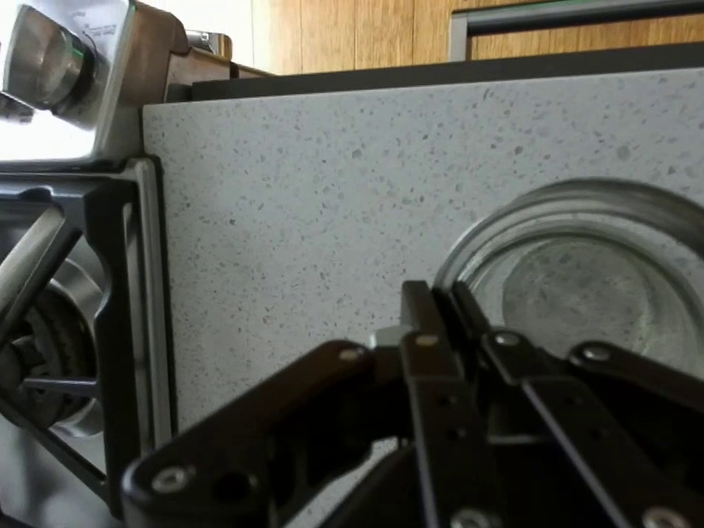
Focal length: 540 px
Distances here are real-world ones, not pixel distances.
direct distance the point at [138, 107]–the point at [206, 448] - 294 mm
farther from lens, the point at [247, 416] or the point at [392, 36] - the point at [392, 36]
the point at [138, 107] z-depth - 332 mm
